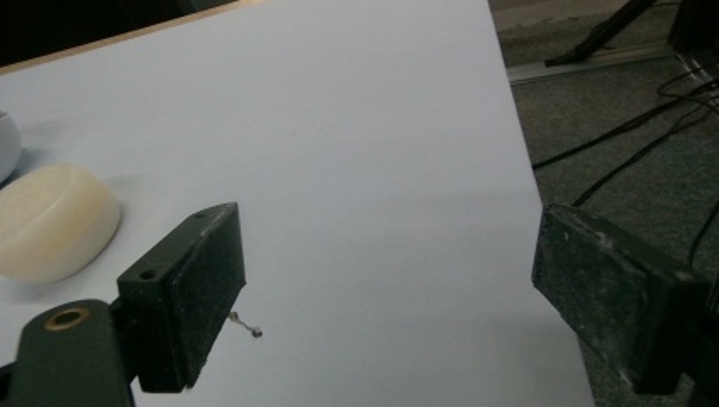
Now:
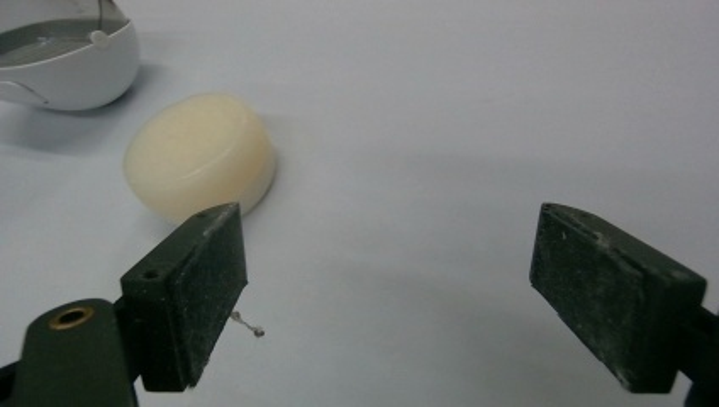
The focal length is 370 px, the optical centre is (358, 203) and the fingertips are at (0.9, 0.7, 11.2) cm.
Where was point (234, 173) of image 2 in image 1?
[64, 227]
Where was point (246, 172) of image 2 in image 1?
[78, 224]
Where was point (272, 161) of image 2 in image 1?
[115, 213]
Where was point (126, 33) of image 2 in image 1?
[4, 124]
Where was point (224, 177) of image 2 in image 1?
[50, 232]
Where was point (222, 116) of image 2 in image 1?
[55, 180]
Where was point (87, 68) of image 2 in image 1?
out of view
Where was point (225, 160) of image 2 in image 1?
[53, 217]
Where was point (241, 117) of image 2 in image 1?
[72, 179]
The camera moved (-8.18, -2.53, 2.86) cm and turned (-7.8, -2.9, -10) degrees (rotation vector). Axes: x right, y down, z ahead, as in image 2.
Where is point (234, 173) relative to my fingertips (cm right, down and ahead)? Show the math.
In image 1: (64, 227)
Lens distortion: small
Corrected for the turn = (64, 227) rotated by (7.8, 2.9, 10) degrees = (95, 128)
Shift in x = 95 - 234 = -139 px
Pixels from centre = 95 - 358 = -263 px
Depth = (focal length · move right - pixels from centre · move ahead) / shift = (370 · (-8.18) - (-263) · 2.86) / (-139) = (-3026.6 - (-752.18)) / (-139) = -2274.42 / (-139) = 16.4 cm
Right of the camera = (x - centre x) · depth / focal length = (234 - 358) · 16.4 / 370 = -5.5 cm
Down from the camera = (y - centre y) · depth / focal length = (173 - 203) · 16.4 / 370 = -1.3 cm
From the fingertips = (right, down, depth) - fingertips = (-5.5, -1.3, 16.4) - (0.9, 0.7, 11.2) = (-6.4, -2.0, 5.2) cm
Would closing now pinch that exact spot? no
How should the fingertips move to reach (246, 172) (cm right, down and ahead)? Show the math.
In image 1: (78, 224)
Lens distortion: small
Corrected for the turn = (78, 224) rotated by (7.8, 2.9, 10) degrees = (109, 128)
Shift in x = 109 - 246 = -137 px
Pixels from centre = 109 - 358 = -249 px
Depth = (focal length · move right - pixels from centre · move ahead) / shift = (370 · (-8.18) - (-249) · 2.86) / (-137) = (-3026.6 - (-712.14)) / (-137) = -2314.46 / (-137) = 16.9 cm
Right of the camera = (x - centre x) · depth / focal length = (246 - 358) · 16.9 / 370 = -5.1 cm
Down from the camera = (y - centre y) · depth / focal length = (172 - 203) · 16.9 / 370 = -1.4 cm
From the fingertips = (right, down, depth) - fingertips = (-5.1, -1.4, 16.9) - (0.9, 0.7, 11.2) = (-6.0, -2.1, 5.7) cm
Would closing now pinch that exact spot? no
